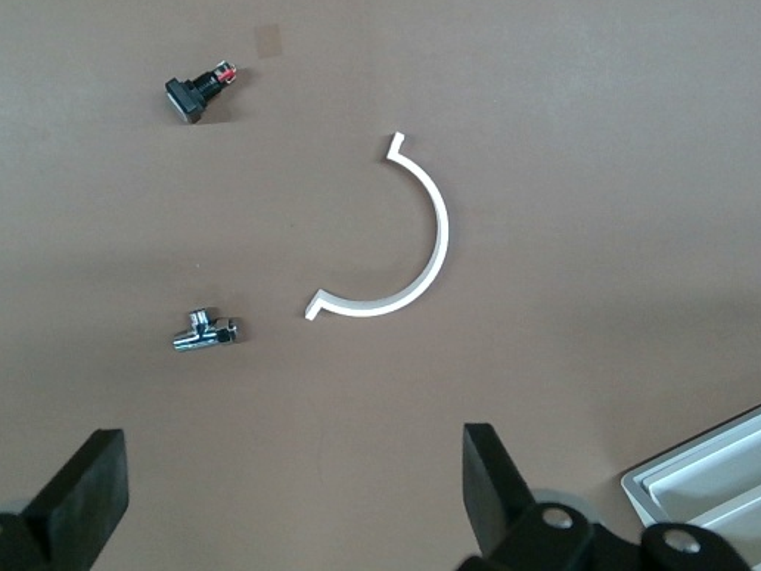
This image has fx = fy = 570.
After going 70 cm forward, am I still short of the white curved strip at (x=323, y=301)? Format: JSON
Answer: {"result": false}
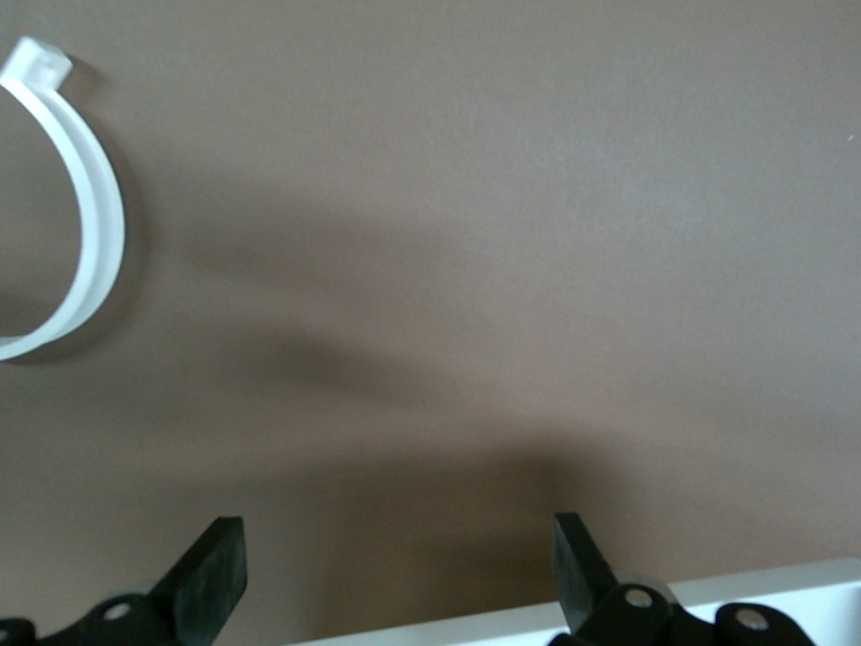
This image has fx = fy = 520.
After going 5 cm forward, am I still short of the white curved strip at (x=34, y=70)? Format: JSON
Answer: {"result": true}
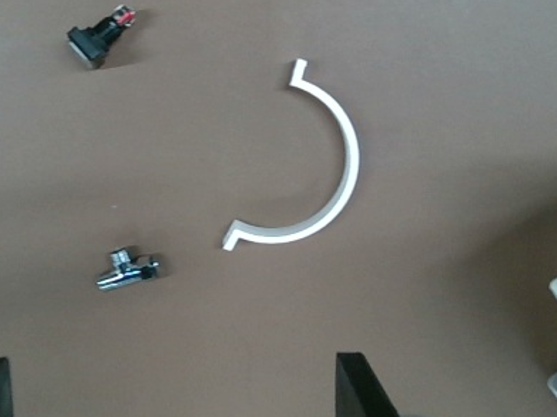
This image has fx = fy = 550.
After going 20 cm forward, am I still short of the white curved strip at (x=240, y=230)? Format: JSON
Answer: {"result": true}
